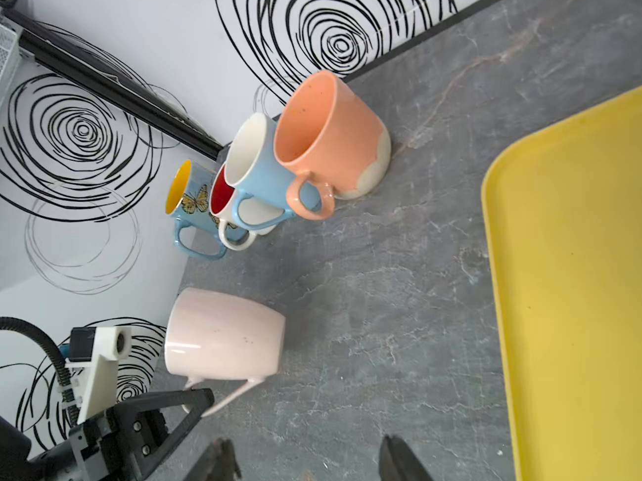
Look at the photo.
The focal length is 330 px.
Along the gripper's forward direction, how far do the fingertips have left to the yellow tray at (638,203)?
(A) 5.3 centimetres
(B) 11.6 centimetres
B
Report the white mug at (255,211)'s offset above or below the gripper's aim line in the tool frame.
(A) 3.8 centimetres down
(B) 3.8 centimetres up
A
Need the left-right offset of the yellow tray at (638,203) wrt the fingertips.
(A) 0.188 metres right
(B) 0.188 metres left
A
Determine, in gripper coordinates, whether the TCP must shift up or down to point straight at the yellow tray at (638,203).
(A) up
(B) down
A
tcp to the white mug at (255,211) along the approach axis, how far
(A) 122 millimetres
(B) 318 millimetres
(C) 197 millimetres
B
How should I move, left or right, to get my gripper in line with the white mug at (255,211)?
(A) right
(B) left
B
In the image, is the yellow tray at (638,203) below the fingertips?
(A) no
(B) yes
A
